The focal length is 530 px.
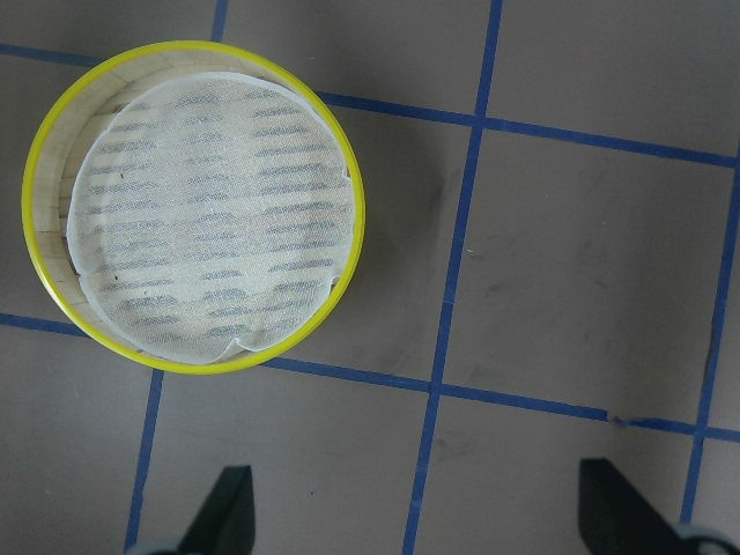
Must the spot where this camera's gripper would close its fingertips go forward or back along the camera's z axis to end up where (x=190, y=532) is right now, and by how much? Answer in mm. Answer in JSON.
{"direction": "back", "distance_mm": 48}

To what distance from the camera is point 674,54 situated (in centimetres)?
47.0

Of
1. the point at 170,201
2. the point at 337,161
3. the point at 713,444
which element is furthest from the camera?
the point at 713,444

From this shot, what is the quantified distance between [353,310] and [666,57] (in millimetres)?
356

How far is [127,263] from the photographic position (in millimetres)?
417

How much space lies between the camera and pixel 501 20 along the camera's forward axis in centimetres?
47.0

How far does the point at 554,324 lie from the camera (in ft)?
1.54

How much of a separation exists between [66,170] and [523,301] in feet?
1.25

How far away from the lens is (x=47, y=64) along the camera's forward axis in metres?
0.47

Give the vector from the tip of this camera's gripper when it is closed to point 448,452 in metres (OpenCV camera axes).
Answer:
(0.052, 0.097, 0.310)

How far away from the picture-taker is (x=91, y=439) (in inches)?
18.62

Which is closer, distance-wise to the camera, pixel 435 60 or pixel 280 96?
pixel 280 96

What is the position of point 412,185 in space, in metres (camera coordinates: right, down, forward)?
(0.031, -0.078, 0.471)

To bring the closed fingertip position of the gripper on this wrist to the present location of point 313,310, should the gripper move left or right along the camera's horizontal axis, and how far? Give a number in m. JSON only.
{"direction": "left", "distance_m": 0.057}

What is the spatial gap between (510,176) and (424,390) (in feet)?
0.67

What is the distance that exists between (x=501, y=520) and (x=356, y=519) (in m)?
0.13

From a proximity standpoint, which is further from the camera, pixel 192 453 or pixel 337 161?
pixel 192 453

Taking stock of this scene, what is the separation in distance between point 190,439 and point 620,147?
0.46m

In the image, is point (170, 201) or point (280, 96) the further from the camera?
point (170, 201)

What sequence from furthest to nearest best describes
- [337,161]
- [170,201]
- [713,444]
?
[713,444] → [170,201] → [337,161]

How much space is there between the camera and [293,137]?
40.4 cm

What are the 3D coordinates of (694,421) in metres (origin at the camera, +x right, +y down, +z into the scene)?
(0.280, 0.130, 0.470)

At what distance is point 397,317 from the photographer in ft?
1.54

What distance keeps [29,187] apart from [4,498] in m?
0.29

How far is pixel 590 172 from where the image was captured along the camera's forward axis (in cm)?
47.0

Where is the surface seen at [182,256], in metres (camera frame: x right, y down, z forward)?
(-0.155, -0.014, 0.426)

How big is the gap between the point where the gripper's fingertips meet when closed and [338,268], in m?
0.25
